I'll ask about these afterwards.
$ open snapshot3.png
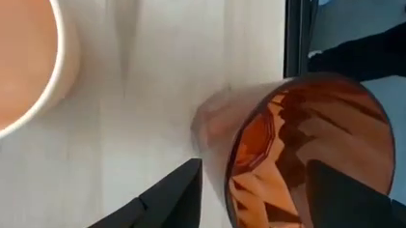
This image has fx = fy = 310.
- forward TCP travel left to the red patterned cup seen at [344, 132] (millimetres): 68
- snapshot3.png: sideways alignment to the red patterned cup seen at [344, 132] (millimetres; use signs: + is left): -55
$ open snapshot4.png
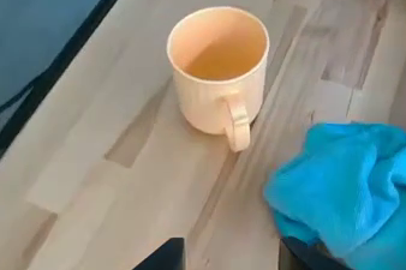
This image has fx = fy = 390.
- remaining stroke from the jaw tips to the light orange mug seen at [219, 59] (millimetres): 295
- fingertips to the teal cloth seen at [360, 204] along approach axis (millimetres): 183
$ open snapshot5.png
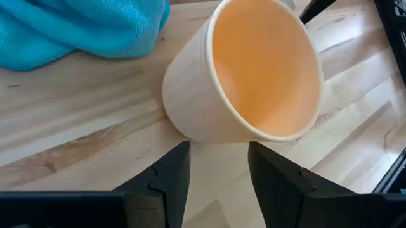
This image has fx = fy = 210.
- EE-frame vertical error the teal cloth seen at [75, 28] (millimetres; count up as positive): 63
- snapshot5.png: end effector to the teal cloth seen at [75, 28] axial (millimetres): 45
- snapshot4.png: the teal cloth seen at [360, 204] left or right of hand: right
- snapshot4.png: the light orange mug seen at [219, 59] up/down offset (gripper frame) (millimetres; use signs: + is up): 39
